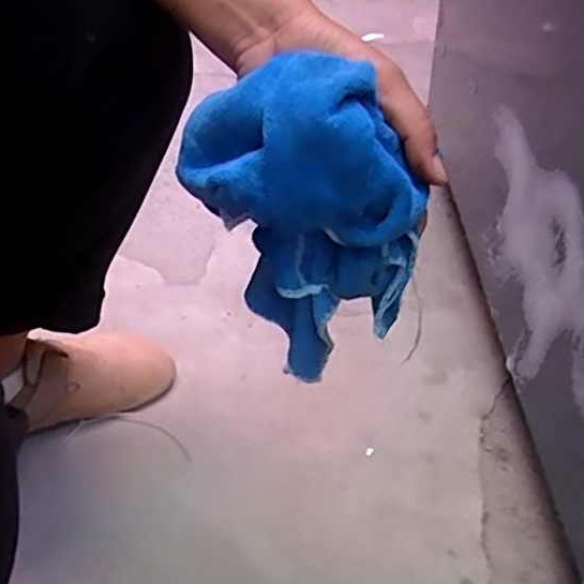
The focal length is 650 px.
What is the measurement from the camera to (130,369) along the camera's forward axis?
2.118 ft

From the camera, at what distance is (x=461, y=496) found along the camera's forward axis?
0.570 m

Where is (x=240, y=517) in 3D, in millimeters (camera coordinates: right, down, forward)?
(-44, 190, 554)

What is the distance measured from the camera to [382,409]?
2.137 ft

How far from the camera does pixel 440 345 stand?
72.0 cm

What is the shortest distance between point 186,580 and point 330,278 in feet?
0.994

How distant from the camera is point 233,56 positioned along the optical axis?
14.14 inches

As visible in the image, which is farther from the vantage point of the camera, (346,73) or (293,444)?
(293,444)

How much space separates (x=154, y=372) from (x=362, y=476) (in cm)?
22.9

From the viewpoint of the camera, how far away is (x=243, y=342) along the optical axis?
73.0cm

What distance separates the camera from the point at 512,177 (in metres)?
0.591

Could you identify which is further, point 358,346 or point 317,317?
point 358,346

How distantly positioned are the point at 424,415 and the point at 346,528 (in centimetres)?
15.1

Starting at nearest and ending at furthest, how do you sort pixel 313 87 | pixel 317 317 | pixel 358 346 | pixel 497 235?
pixel 313 87, pixel 317 317, pixel 497 235, pixel 358 346

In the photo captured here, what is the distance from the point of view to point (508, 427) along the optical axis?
629 mm

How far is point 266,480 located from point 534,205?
1.093 feet

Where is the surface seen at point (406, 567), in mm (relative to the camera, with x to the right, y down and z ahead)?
(91, 218, 519)

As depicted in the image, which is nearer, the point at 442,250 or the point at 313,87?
the point at 313,87

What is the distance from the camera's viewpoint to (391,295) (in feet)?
1.144

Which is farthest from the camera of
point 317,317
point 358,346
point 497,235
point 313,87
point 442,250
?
point 442,250

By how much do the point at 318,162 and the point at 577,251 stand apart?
0.250 metres

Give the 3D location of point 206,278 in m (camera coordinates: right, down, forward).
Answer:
(-0.108, -0.018, 0.818)
